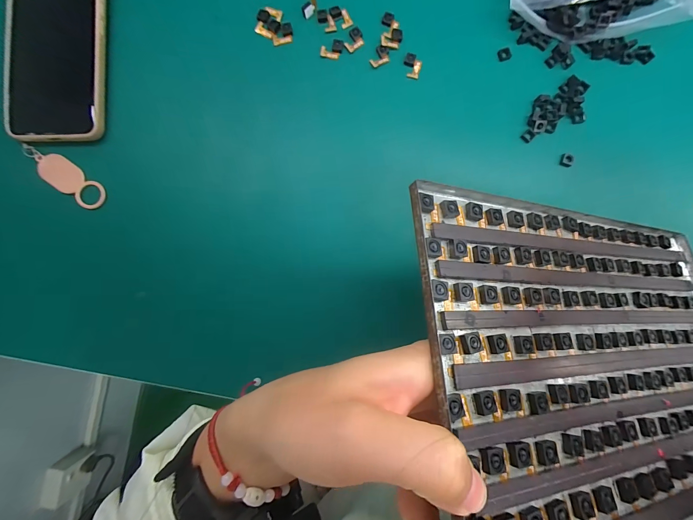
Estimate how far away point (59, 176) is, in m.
0.240
